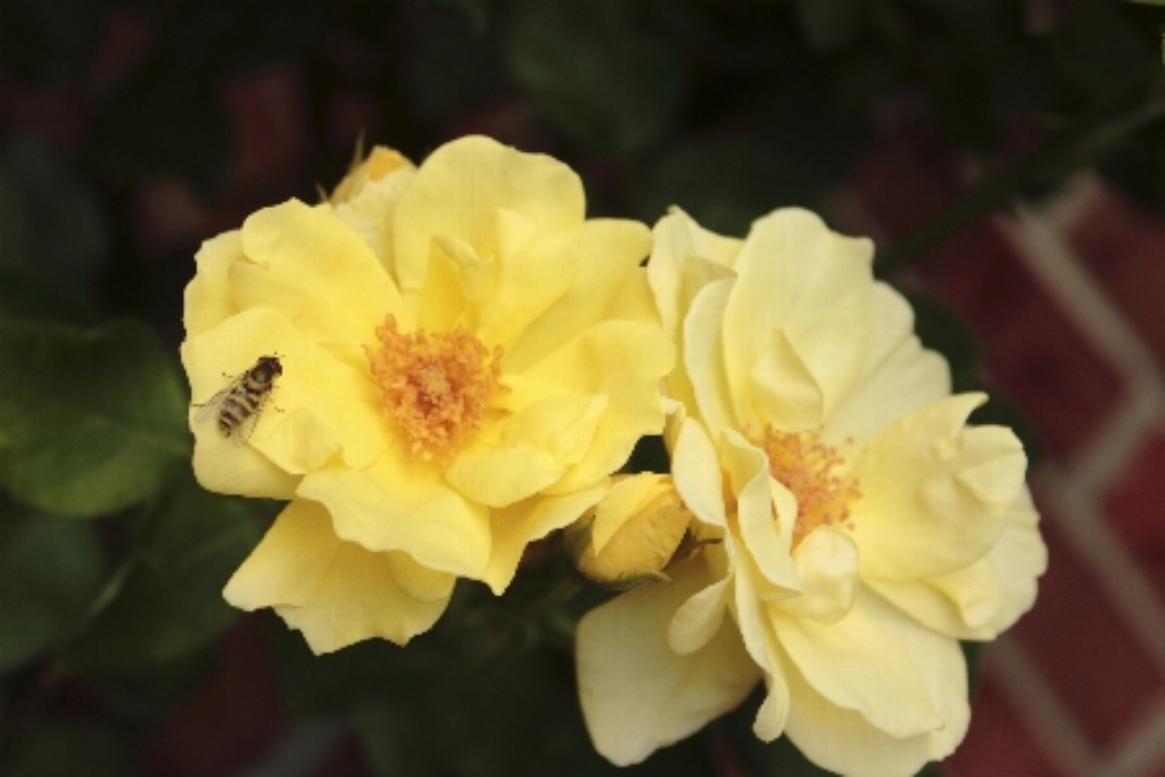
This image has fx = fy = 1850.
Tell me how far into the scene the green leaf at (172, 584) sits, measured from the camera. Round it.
About 27 centimetres.
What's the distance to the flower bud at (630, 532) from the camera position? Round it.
About 22 centimetres.
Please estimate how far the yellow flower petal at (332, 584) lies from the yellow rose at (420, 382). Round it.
About 3 centimetres.
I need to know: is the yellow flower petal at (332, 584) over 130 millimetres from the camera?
Yes.
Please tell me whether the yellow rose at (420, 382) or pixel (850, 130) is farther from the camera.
Pixel (850, 130).
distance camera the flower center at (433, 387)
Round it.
About 24 centimetres.
